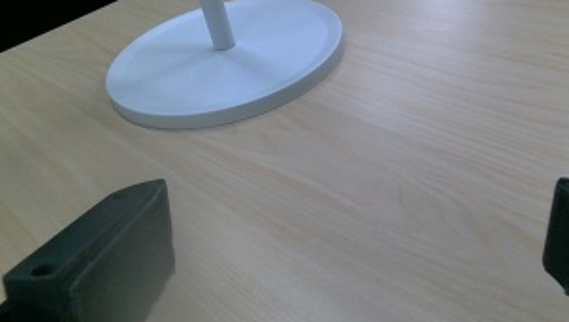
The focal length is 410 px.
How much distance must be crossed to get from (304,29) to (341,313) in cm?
25.9

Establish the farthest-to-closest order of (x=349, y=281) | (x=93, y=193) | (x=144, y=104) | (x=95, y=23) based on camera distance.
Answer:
1. (x=95, y=23)
2. (x=144, y=104)
3. (x=93, y=193)
4. (x=349, y=281)

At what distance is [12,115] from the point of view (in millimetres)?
371

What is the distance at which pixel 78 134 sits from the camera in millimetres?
325

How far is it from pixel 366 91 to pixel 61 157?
0.223 meters

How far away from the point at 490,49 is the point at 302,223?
0.206 metres

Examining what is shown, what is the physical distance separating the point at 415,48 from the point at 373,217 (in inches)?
6.97

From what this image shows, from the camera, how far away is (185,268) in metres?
0.207

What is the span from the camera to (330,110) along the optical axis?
0.280 m

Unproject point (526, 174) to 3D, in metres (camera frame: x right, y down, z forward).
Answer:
(0.127, 0.007, 0.204)

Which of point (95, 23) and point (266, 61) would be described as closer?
point (266, 61)

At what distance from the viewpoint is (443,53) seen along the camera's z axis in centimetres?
30.7

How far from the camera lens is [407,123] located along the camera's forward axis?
25.3cm

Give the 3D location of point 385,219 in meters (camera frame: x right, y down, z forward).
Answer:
(0.051, 0.029, 0.202)

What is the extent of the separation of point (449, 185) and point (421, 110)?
70 mm

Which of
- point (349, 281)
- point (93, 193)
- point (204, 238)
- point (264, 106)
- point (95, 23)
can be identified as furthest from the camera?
point (95, 23)

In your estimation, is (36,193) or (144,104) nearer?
(36,193)

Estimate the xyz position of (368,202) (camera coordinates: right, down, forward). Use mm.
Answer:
(44, 22, 213)

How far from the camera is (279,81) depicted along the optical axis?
0.984ft

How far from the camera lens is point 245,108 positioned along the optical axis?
0.290 metres

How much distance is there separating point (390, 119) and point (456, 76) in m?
0.066

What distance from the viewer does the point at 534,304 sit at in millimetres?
155

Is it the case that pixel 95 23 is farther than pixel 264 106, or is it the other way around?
pixel 95 23
